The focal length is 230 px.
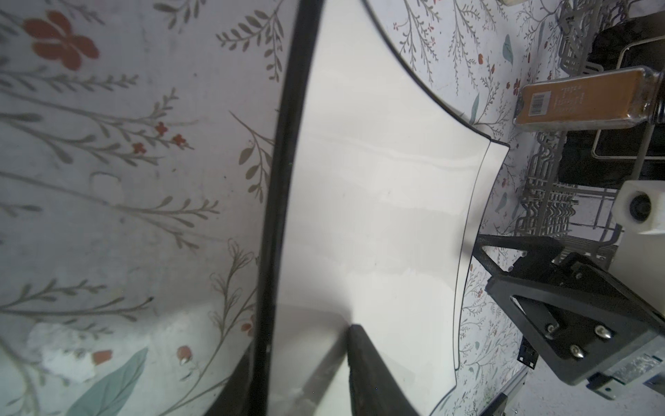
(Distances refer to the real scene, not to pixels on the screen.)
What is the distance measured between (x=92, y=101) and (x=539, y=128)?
0.380m

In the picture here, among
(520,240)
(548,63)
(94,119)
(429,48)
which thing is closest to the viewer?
(94,119)

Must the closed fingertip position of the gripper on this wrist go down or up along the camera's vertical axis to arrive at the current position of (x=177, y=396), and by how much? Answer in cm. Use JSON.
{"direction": "down", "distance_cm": 3.4}

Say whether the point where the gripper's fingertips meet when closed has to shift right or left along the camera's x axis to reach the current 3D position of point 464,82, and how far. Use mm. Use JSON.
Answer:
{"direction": "right", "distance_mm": 130}

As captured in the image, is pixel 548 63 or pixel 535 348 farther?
pixel 548 63

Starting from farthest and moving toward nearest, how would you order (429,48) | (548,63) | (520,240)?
(548,63) > (520,240) > (429,48)

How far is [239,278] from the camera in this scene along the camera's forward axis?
117 mm

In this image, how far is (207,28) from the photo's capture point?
9.1 cm

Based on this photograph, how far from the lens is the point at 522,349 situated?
20.45 inches

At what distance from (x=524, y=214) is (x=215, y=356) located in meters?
0.441

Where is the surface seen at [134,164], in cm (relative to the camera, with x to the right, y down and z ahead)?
(-6.6, -1.5, 8.6)

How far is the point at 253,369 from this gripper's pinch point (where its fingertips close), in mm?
55

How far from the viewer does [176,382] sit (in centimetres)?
11.0

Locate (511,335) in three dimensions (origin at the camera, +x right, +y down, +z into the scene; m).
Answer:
(0.392, 0.237, 0.457)

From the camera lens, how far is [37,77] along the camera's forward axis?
69 millimetres

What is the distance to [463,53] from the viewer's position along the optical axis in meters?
0.188

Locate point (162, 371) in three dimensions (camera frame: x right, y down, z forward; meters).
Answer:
(-0.067, 0.070, 0.105)

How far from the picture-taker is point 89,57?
0.075m

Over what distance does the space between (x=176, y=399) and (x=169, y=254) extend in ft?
0.226

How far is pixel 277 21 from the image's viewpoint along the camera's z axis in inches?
4.10

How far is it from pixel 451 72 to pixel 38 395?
0.282 metres

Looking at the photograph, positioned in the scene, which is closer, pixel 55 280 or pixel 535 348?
pixel 55 280

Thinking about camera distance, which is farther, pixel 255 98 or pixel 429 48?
pixel 429 48

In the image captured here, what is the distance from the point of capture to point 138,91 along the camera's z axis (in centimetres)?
8.3

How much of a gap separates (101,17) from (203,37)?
0.030 m

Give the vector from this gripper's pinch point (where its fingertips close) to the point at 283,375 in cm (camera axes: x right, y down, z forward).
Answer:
(-1.5, 3.6, 3.4)

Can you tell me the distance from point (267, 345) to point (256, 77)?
127 millimetres
